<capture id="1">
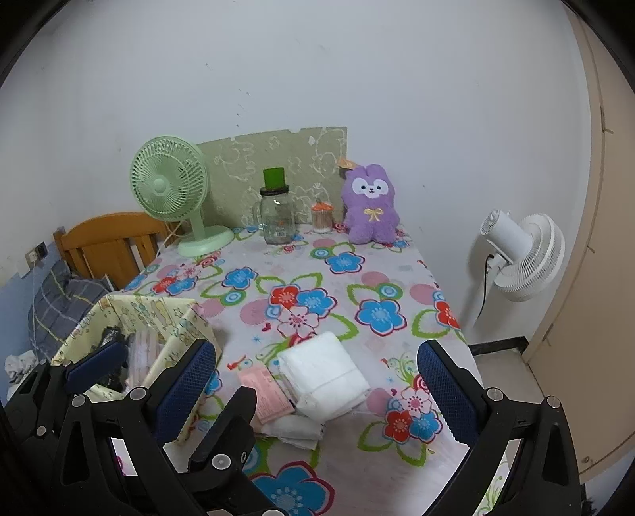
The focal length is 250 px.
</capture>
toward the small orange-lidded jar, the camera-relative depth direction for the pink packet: farther
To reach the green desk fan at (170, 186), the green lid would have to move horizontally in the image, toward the left.
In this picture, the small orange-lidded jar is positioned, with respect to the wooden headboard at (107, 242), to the right.
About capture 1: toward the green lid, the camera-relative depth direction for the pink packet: farther
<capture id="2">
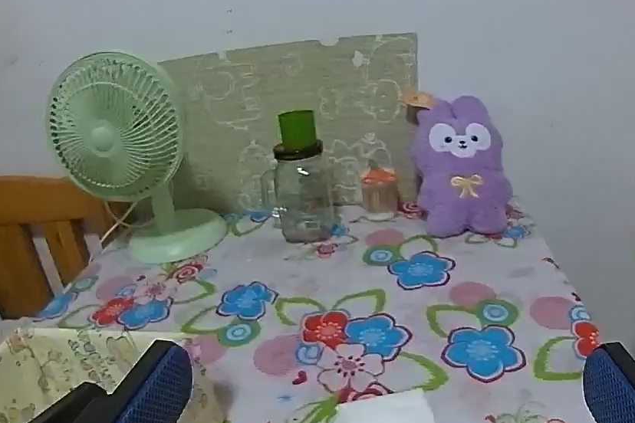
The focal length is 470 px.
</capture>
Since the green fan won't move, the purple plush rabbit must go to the left in the image to meet it.
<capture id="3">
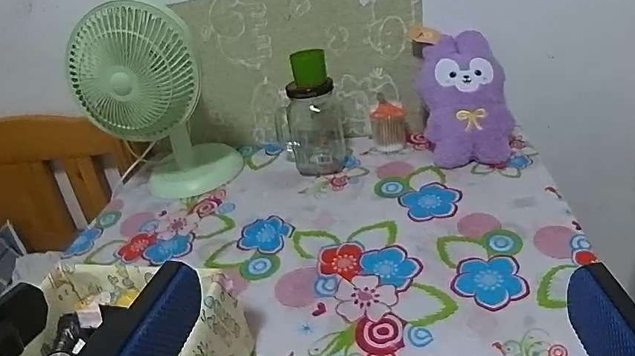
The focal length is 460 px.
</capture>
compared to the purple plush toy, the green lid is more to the left in this shot.
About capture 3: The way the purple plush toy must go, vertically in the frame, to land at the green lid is up.
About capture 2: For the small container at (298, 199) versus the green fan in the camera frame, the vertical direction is down.
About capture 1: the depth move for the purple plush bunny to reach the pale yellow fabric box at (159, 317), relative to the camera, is closer
